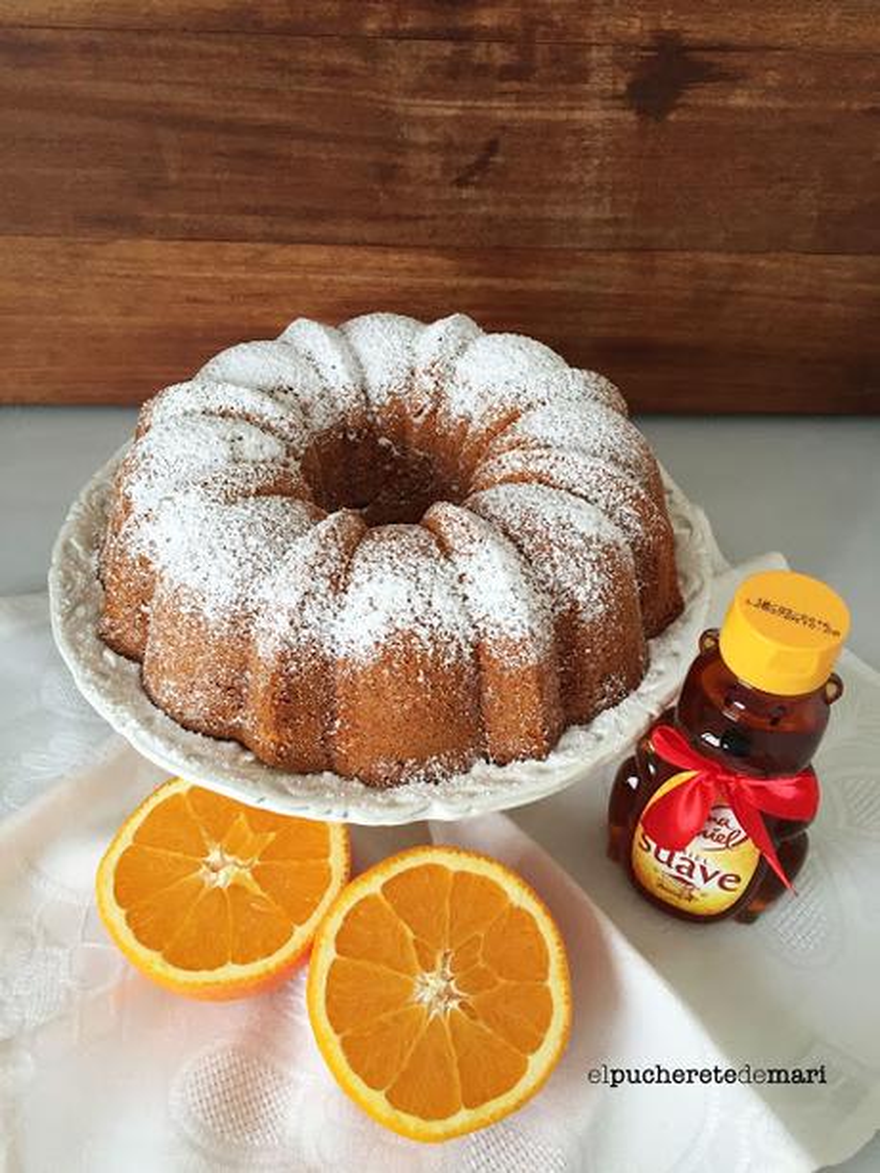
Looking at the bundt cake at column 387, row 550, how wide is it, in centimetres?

I'd put it at 22.5 cm.

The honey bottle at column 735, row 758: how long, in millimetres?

Maybe 138 mm.

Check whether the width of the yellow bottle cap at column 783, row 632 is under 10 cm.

yep

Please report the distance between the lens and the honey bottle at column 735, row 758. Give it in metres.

The honey bottle at column 735, row 758 sits about 0.655 m away.

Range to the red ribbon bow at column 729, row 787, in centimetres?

Roughly 66.0 cm from the viewpoint.

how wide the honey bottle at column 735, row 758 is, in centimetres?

Something like 6.7 cm.

